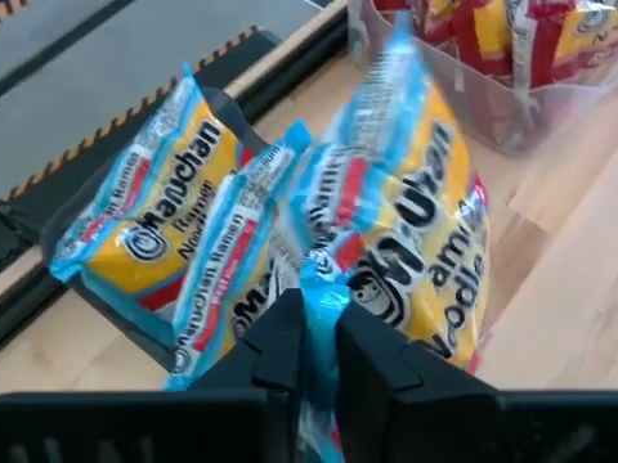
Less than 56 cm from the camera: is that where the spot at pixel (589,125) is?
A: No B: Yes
B
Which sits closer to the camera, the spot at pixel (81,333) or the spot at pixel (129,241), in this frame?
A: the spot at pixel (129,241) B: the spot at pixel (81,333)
A
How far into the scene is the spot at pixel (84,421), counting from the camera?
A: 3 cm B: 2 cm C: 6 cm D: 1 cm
A
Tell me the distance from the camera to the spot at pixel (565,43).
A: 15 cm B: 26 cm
B
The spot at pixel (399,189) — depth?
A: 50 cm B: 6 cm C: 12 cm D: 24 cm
C
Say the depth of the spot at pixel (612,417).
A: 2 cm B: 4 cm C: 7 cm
B
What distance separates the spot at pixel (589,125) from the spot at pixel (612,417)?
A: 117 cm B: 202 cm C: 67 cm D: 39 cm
D
